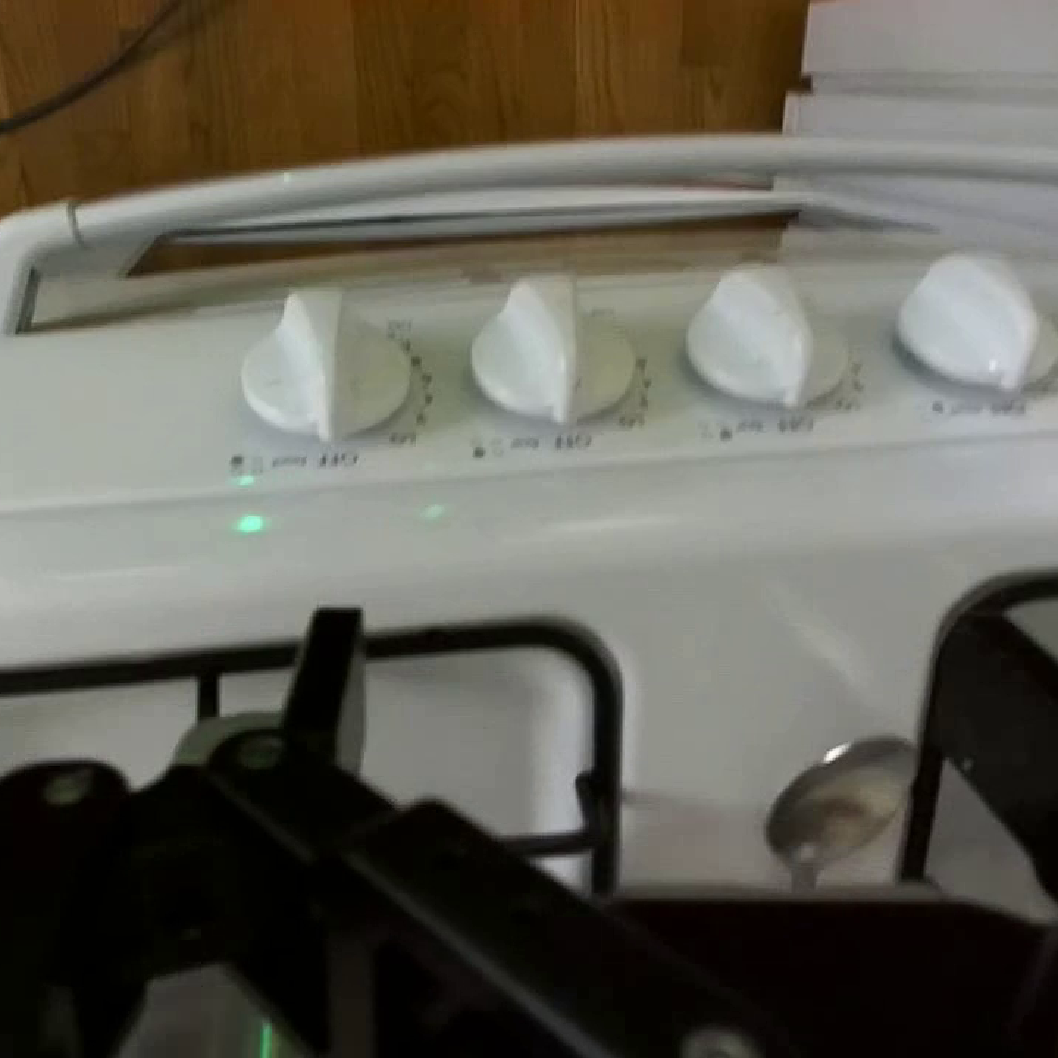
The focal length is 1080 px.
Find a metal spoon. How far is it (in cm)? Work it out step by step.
Location: (838, 803)
Edges: (776, 854), (913, 745)
Size in the image = √((913 - 776)² + (854 - 745)²) = 175 px
Real size ≈ 5.4 cm
Depth = focal length × real size / size in the image = 1080 × 5.4 / 175 = 33.3 cm
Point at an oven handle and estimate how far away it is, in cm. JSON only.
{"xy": [290, 203], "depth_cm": 41.6}
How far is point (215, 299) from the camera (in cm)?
44.8
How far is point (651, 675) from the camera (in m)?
0.315
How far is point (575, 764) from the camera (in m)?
0.338
